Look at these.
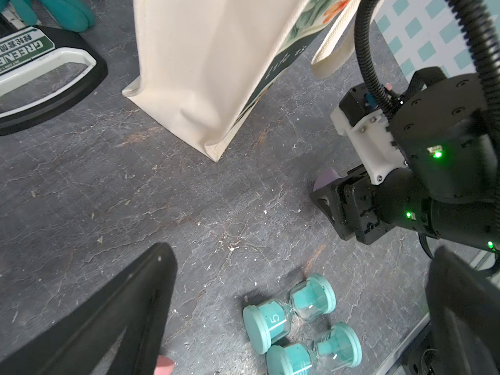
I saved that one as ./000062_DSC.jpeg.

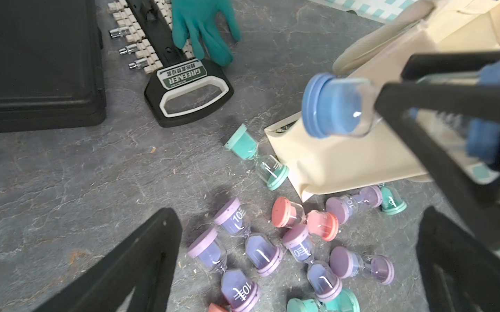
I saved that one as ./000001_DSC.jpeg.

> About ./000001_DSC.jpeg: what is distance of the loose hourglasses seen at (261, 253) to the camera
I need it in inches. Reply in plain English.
12.3 inches, roughly.
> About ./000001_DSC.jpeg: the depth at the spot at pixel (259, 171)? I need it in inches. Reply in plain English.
Depth: 14.0 inches.
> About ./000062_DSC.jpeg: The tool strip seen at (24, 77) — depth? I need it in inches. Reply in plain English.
I'd say 10.3 inches.
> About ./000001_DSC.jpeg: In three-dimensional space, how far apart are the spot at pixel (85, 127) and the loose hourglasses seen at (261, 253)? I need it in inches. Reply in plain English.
About 10.7 inches apart.
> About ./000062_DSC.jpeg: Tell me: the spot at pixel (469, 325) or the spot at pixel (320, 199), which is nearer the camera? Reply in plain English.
The nearer one is the spot at pixel (469, 325).
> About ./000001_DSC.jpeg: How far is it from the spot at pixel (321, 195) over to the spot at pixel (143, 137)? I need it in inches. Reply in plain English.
Best guess: 11.7 inches.
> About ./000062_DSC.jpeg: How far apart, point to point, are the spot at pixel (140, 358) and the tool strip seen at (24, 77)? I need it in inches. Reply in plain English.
It's about 12.6 inches.
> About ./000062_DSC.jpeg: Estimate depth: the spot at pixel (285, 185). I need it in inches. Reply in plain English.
Estimated at 14.8 inches.
